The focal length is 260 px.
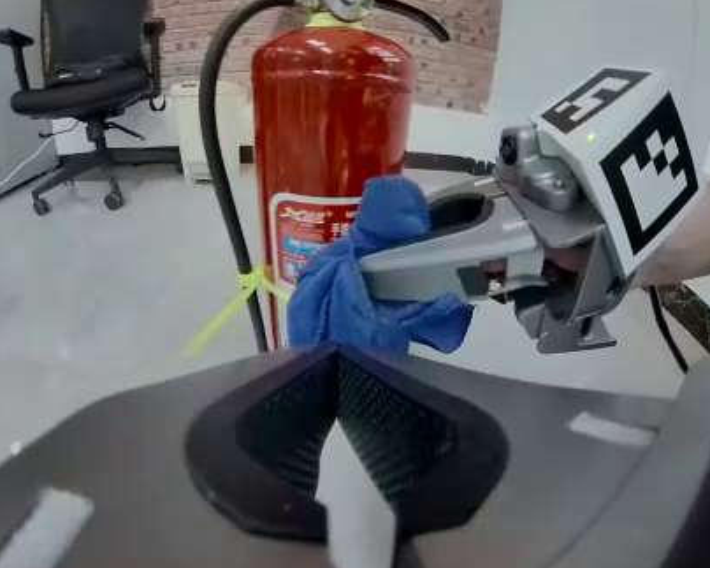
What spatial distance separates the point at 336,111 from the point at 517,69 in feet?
4.852

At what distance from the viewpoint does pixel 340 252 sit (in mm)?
157

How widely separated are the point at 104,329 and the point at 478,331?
68.7 centimetres

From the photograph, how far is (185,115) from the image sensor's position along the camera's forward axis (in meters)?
0.701

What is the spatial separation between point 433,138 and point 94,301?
153.0 centimetres

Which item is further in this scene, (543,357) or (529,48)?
(529,48)

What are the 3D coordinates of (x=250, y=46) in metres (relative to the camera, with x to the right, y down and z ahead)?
(-0.484, -1.085, 0.854)

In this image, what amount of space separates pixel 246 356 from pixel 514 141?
43.0cm

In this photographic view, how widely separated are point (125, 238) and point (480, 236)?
0.843 metres

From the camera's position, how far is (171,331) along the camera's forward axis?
1.346 feet

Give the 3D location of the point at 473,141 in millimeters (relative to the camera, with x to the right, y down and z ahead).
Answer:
(691, -766, 1291)

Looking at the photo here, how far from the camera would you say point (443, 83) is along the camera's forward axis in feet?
3.612

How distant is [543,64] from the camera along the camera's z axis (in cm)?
78.6

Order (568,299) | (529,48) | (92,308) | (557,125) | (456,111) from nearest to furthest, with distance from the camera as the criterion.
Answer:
(557,125)
(568,299)
(92,308)
(529,48)
(456,111)

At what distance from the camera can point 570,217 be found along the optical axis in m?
0.101

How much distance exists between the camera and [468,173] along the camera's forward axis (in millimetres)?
1382

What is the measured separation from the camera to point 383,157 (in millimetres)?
166

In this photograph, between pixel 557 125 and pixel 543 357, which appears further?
pixel 543 357

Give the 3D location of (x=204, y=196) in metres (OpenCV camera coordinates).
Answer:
(-0.551, -0.302, 0.839)

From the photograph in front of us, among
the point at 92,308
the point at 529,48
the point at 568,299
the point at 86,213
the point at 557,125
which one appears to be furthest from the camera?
the point at 529,48

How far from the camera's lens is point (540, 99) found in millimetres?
879

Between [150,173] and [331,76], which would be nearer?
[331,76]

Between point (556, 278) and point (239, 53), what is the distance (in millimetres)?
1446
